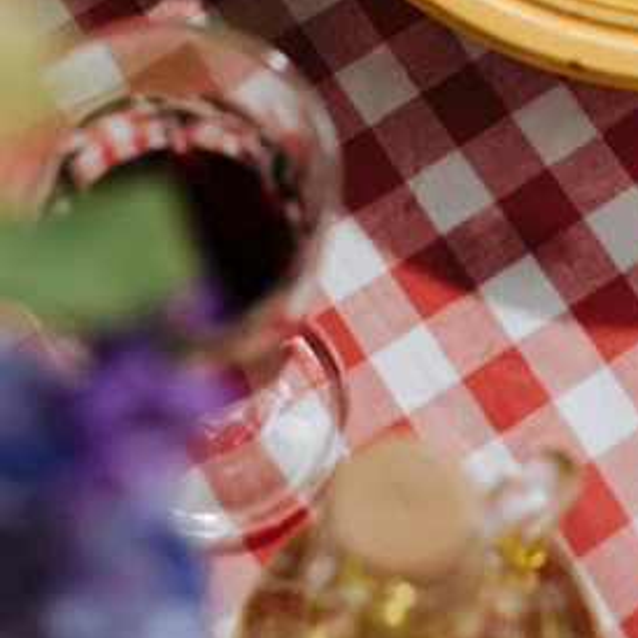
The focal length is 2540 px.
camera depth of the wine glass at [240, 234] (cm) = 70
the wine glass at [240, 234] physical width (cm) = 8
